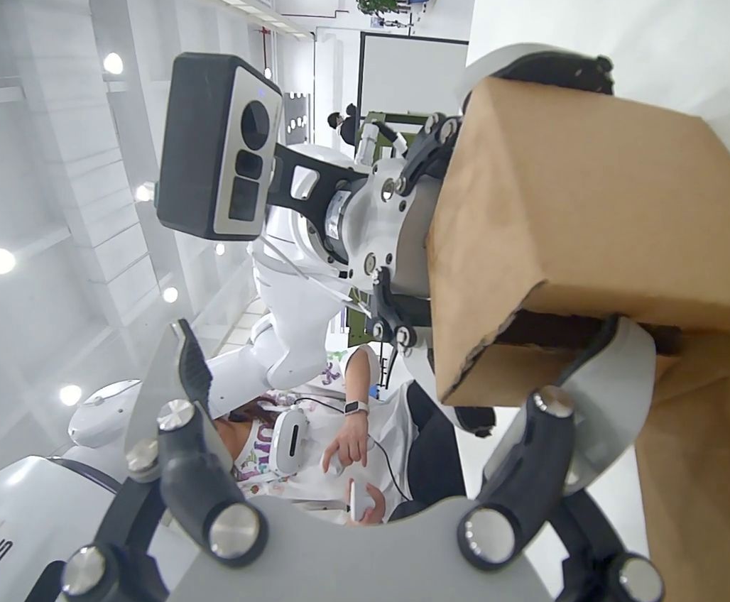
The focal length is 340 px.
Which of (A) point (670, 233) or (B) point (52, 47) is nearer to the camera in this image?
(A) point (670, 233)

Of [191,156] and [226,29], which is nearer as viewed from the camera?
[191,156]

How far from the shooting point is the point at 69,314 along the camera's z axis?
13.642ft

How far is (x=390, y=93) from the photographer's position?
1342mm

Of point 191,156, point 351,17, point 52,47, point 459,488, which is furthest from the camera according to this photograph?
point 351,17

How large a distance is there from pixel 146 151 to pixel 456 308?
18.777 feet

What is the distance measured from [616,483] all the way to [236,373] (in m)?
0.524

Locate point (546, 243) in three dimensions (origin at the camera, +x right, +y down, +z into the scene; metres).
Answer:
(0.040, -0.013, 0.072)

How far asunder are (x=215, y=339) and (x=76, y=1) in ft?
15.217

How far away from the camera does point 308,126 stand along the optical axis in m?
6.303

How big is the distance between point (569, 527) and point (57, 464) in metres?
0.550

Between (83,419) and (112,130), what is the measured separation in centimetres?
519.4

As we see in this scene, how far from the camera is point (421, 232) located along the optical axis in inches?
6.26

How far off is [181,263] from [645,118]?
5.735 meters

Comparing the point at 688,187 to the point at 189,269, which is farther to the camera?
the point at 189,269

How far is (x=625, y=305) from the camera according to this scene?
71 millimetres

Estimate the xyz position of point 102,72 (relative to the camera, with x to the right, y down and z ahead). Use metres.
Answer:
(-3.162, -2.740, 3.875)

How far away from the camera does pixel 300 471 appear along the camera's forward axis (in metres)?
0.841

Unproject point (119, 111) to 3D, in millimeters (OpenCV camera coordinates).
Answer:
(-3205, -2478, 4287)

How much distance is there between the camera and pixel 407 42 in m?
1.265

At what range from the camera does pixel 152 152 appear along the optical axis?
4.560m

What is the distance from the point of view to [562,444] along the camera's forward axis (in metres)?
0.064

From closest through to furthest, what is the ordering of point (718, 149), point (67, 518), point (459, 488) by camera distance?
point (718, 149)
point (67, 518)
point (459, 488)
